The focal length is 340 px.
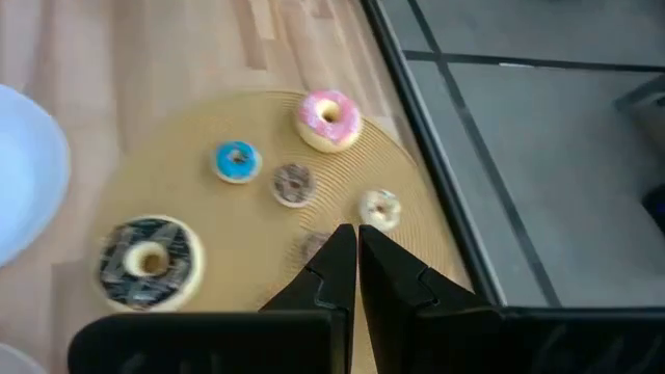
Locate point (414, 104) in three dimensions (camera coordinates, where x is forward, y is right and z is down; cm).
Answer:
(47.5, 11.6, -11.6)

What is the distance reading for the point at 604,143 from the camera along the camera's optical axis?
2.137 metres

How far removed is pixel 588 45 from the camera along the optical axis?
2600mm

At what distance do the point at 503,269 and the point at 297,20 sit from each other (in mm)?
1441

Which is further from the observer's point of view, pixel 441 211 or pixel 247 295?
pixel 441 211

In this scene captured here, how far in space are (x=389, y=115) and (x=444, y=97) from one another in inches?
59.35

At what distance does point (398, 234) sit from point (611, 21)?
12.324 ft

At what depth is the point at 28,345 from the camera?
0.252 metres

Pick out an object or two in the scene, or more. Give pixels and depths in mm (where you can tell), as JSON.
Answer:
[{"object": "white plate", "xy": [21, 170], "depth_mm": 294}, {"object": "big chocolate donut", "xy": [145, 261], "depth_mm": 281}, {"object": "small blue donut", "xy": [236, 161], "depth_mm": 352}, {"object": "small tan donut", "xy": [381, 209], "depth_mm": 385}, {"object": "small brown donut", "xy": [311, 247]}]

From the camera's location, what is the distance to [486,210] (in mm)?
1609

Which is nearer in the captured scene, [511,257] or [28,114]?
[28,114]

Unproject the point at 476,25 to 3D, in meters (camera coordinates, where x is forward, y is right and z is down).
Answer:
(2.212, 0.955, -1.063)

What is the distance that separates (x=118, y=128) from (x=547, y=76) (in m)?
2.602

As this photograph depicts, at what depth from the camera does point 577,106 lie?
7.239ft

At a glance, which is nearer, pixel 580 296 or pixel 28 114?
pixel 28 114

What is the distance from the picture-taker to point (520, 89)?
207.7 cm

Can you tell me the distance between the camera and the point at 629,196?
2011 mm

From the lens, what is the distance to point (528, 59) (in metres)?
2.247
